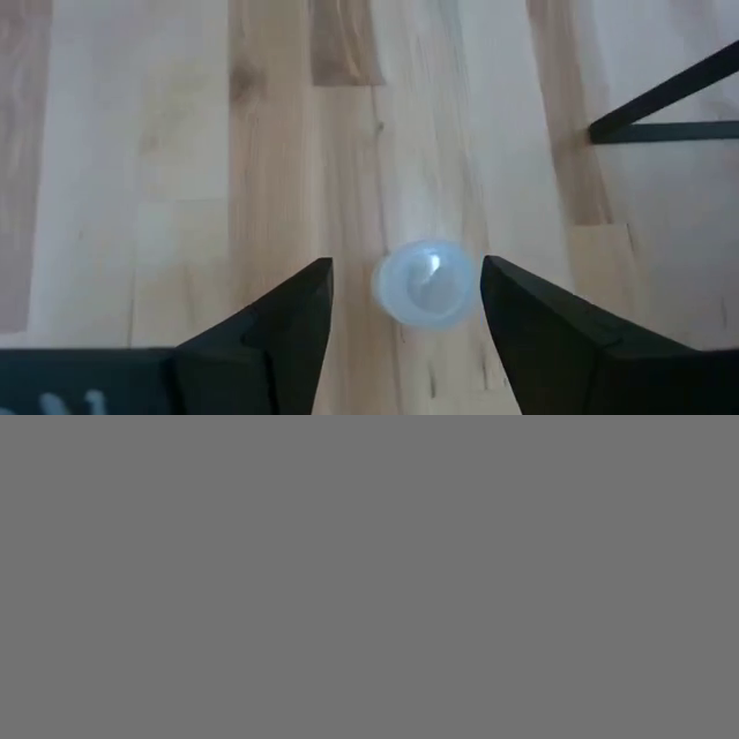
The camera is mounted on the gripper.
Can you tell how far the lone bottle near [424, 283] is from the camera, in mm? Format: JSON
{"result_mm": 129}
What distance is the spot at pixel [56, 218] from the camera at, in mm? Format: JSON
{"result_mm": 177}
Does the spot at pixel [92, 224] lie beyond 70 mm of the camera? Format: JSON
{"result": true}
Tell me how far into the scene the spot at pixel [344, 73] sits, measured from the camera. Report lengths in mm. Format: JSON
{"result_mm": 207}
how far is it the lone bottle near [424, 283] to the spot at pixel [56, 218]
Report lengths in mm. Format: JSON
{"result_mm": 176}
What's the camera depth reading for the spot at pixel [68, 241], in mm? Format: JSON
{"result_mm": 175}
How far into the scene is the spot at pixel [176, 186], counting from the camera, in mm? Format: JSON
{"result_mm": 186}
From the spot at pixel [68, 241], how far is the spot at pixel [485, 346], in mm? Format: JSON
{"result_mm": 207}
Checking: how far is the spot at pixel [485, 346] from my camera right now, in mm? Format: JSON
{"result_mm": 188}
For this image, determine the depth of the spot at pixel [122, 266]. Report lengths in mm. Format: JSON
{"result_mm": 176}
